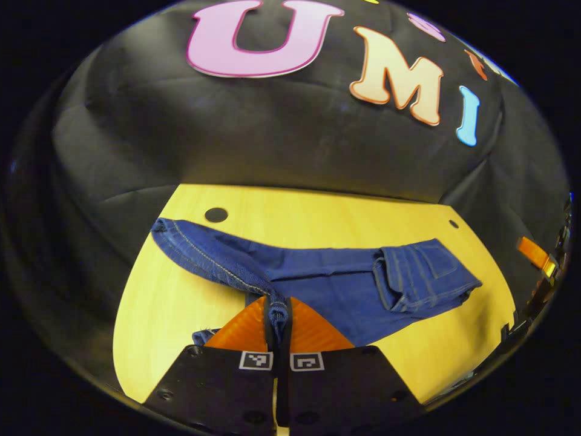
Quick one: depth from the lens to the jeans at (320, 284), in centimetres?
31.2 cm
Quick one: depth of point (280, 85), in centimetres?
31.8 cm
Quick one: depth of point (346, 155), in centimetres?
47.3 cm
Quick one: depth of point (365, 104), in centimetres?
36.4 cm
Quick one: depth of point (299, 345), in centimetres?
7.9 cm
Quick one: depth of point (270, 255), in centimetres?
34.4 cm
